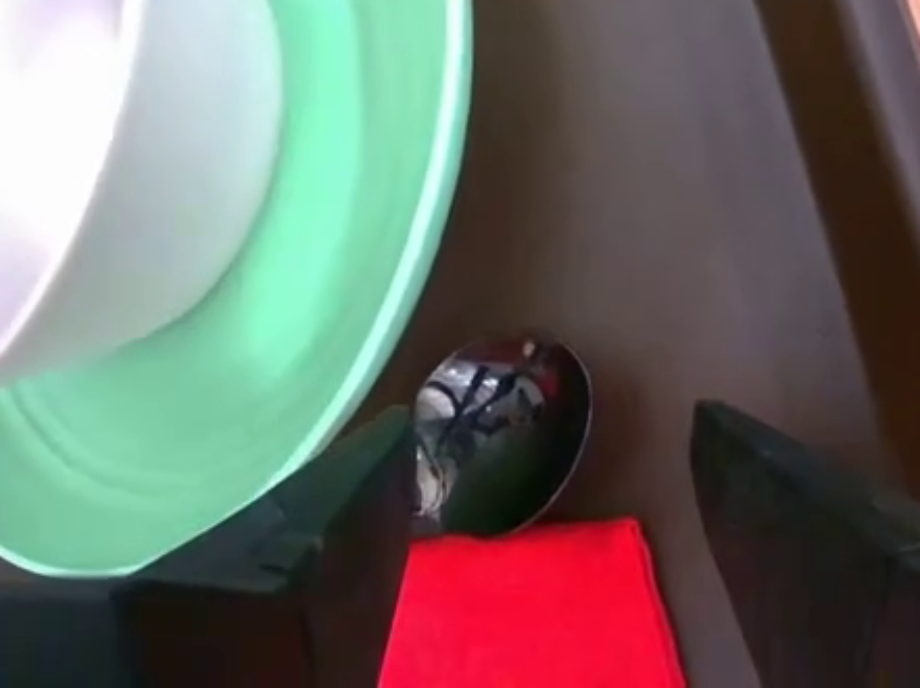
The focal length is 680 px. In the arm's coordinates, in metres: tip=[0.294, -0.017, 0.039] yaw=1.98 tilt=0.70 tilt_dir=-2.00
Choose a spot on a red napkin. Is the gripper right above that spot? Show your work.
Red napkin: at (528, 607)
Spot straight below the gripper: (640, 425)
Gap right in the picture ~ -0.025 m
Gap up in the picture ~ -0.040 m
Picture right, in the arm's axes = (cos(yaw), sin(yaw)) = (cos(1.98), sin(1.98)) = (-0.398, 0.917)
Picture up, in the arm's axes = (-sin(yaw), cos(yaw)) = (-0.917, -0.398)
Move = gap right * picture right + gap up * picture up = -0.025 * (-0.398, 0.917) + (-0.040) * (-0.917, -0.398) = (0.047, -0.007) m
New position = tip + move = (0.294, -0.017) + (0.047, -0.007) = (0.341, -0.024) m
Length of the move = sqrt(0.047**2 + (-0.007)**2) = 0.048 m
Lined up (within 0.02 m)? 0.048 >= 0.02, so no
